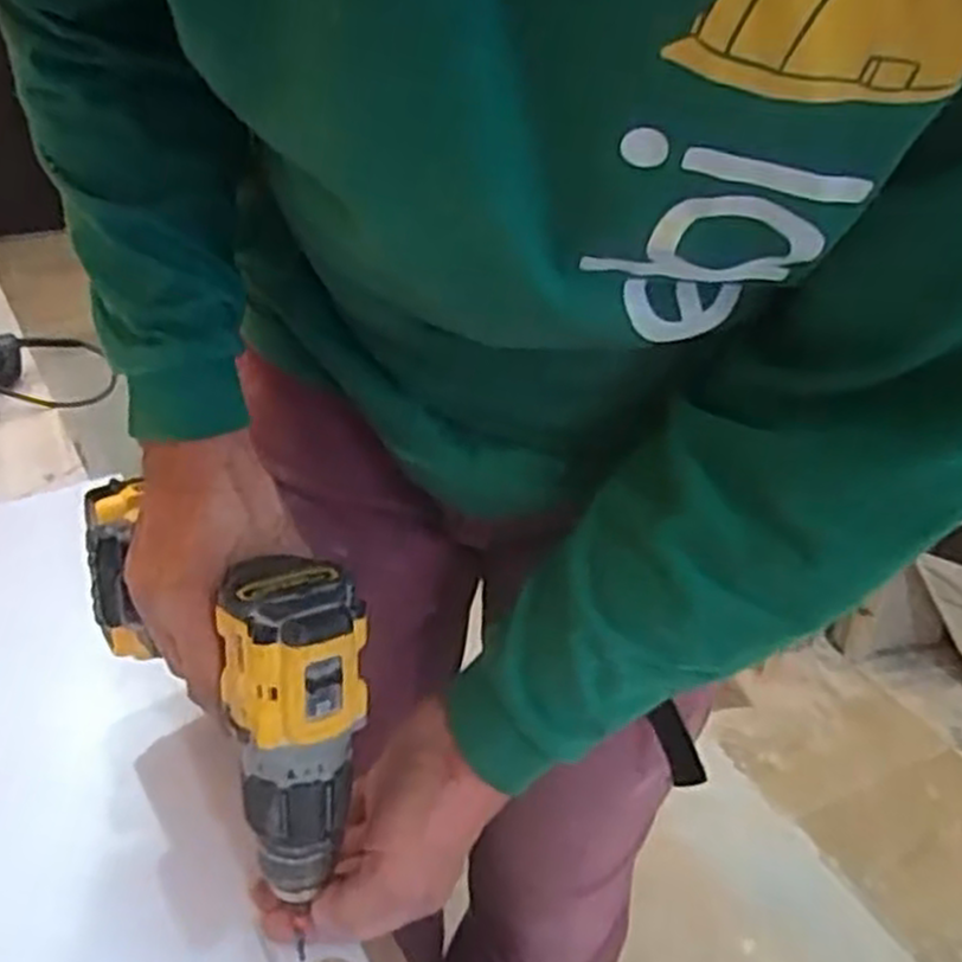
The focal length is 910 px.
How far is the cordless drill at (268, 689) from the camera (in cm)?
49.3
